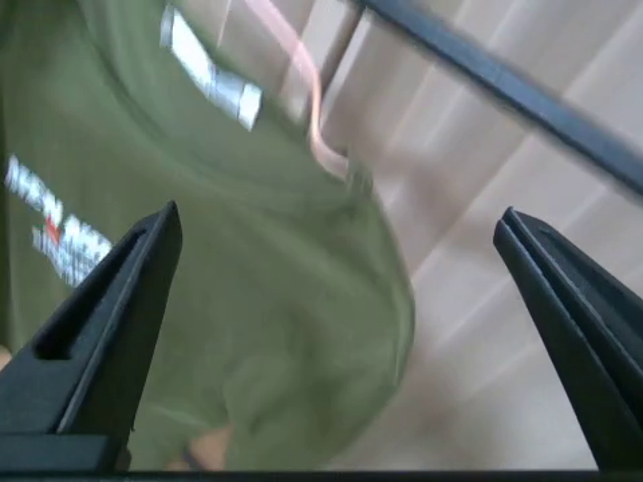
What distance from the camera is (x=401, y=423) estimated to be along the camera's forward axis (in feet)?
2.77

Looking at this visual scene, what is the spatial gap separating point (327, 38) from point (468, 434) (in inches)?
26.87

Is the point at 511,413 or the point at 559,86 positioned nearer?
the point at 559,86

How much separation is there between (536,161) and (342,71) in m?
0.26

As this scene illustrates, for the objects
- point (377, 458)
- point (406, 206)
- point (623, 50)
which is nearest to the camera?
point (623, 50)

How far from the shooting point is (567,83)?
44.9 cm

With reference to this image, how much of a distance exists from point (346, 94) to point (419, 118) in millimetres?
103

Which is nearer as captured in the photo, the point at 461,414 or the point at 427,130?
the point at 427,130

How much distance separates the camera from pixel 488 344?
25.83 inches

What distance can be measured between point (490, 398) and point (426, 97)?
1.590 feet

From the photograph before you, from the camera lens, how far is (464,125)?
52.0cm

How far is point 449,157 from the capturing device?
550 mm

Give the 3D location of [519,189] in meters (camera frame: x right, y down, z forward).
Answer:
(0.238, -0.062, 0.530)

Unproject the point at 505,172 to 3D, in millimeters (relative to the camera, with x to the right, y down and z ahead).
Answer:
(221, -83, 527)

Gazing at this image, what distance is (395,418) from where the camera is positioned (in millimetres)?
846

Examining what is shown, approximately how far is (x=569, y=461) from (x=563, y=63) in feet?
1.90

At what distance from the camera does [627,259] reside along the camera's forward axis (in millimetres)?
497

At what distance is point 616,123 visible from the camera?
1.469 ft

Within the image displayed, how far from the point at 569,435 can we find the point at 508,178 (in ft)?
1.35

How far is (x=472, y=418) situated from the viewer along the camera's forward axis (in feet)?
2.44

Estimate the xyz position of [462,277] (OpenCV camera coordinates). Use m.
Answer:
(0.202, 0.053, 0.630)

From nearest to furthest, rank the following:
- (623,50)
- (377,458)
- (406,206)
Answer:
(623,50)
(406,206)
(377,458)

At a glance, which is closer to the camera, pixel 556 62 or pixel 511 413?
pixel 556 62
